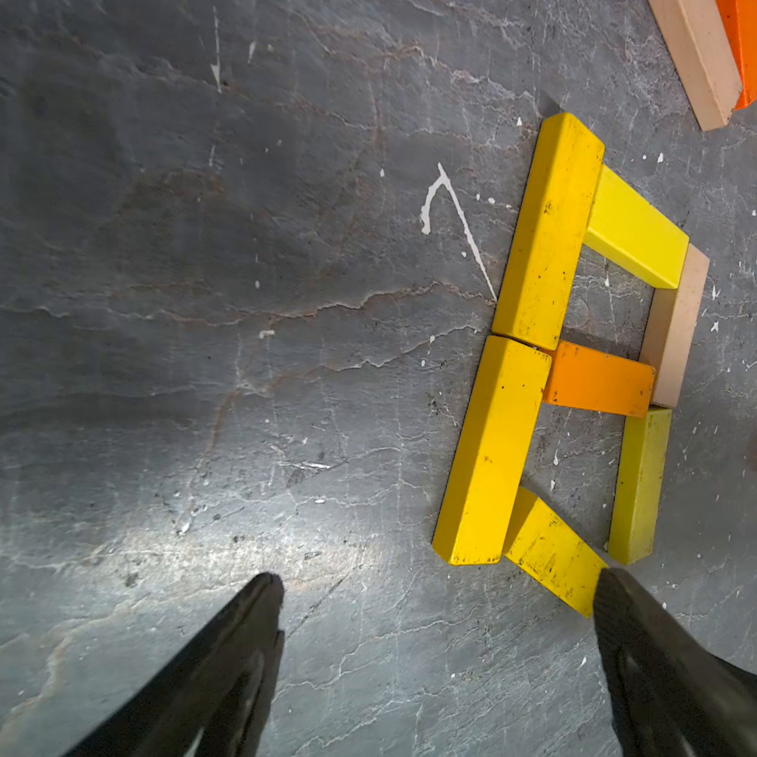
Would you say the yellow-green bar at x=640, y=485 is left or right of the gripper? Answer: right
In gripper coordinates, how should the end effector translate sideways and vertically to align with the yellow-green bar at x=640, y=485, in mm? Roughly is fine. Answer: right: 118 millimetres, down: 85 millimetres
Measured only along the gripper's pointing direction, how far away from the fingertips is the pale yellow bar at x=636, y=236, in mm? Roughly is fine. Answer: 154 millimetres
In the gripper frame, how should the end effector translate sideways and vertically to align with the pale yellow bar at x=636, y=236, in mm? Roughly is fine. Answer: right: 99 millimetres, up: 45 millimetres
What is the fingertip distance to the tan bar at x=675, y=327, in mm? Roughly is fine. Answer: 217 millimetres
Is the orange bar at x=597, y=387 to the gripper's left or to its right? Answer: right
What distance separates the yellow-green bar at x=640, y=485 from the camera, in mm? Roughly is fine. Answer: 249 millimetres
